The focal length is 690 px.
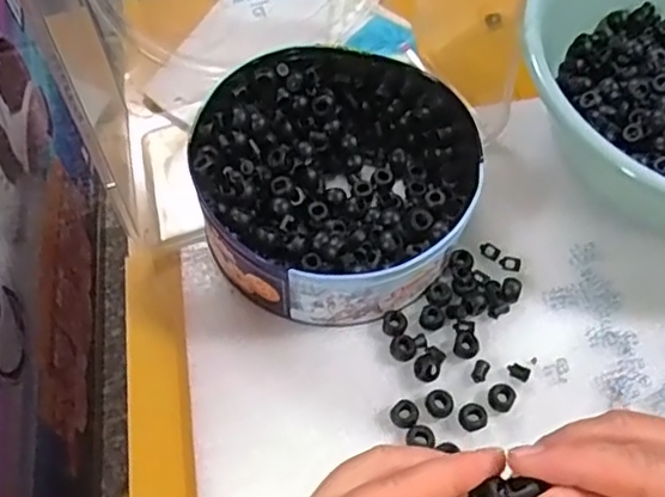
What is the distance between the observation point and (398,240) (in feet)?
1.431

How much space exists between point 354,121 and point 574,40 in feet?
0.666

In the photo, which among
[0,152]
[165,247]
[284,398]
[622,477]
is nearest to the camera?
[622,477]

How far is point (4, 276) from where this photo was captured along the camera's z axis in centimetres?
65.6

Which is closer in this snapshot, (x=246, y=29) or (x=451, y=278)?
(x=451, y=278)

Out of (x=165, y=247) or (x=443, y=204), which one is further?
(x=165, y=247)

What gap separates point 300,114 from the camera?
1.588 feet

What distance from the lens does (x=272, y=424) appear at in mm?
432

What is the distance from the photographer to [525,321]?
45.7cm

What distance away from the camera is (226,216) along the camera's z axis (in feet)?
1.414

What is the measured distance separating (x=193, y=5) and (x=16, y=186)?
27.1cm

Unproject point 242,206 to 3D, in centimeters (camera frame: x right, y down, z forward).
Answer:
(-5.8, -2.7, 44.2)

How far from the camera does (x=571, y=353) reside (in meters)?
0.444

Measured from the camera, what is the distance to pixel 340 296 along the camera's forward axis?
0.422m

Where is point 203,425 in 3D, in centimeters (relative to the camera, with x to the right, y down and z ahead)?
(-7.9, 11.0, 42.7)

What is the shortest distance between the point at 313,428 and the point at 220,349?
8.0 cm

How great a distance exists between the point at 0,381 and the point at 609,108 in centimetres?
55.5

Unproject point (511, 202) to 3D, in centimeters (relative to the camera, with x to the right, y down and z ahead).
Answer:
(13.0, -3.3, 50.2)

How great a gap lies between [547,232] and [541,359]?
9.6 cm

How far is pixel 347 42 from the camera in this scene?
594 mm

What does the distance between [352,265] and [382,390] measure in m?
0.083

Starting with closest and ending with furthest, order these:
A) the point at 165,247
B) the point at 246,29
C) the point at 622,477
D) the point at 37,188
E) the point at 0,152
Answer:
the point at 622,477 < the point at 165,247 < the point at 246,29 < the point at 0,152 < the point at 37,188

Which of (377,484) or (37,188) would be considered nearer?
(377,484)
